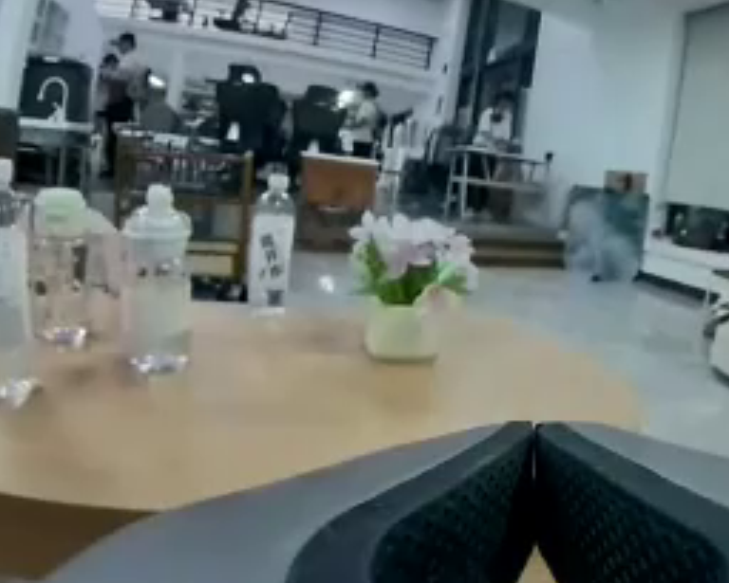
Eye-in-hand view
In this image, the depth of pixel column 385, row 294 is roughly 0.60 m.
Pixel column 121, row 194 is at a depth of 2.43 m.
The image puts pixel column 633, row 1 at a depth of 2.94 m.
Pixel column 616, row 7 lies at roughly 3.16 m from the camera.
